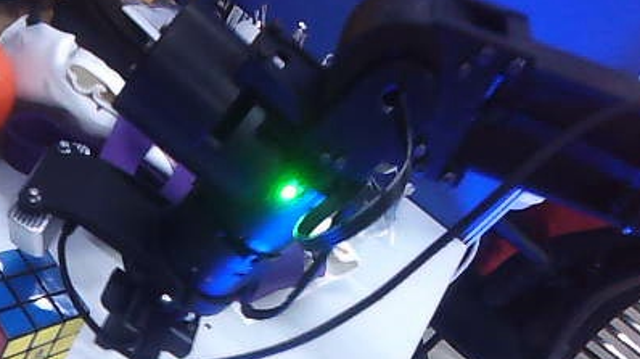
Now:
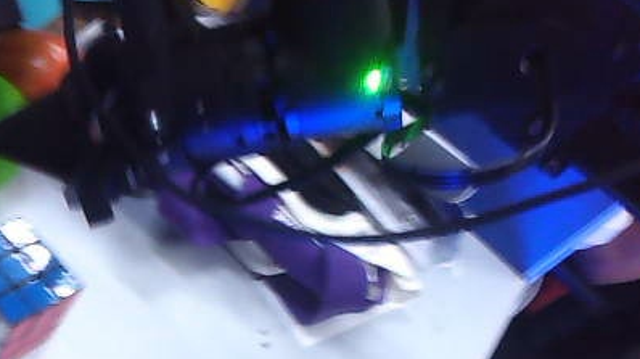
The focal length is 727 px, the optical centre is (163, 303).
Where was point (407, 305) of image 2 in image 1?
[347, 275]
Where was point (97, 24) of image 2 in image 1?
[22, 20]
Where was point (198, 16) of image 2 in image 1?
[126, 6]
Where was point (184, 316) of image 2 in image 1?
hidden
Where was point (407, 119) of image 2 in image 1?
moved
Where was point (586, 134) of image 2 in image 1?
moved
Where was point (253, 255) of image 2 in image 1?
hidden
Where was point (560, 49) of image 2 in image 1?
moved
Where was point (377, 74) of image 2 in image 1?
moved
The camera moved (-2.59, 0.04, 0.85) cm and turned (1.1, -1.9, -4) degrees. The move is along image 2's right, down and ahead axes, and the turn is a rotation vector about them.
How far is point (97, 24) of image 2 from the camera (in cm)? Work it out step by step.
In image 1: (22, 20)
Lens distortion: small
With the camera's turn undone = (22, 20) rotated by (-1.1, 1.9, 4) degrees = (67, 29)
Parallax in x = 67 - 97 = -30 px
Pixels from centre = 67 - 163 = -96 px
Depth = (focal length * move right - pixels from centre * move ahead) / parallax = (727 * (-2.59) - (-96) * 0.85) / (-30) = (-1882.93 - (-81.6)) / (-30) = -1801.33 / (-30) = 60.0 cm
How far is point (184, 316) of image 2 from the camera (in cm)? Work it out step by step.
In image 1: hidden, so can't triangulate
Estimated depth ≈ 51.6 cm
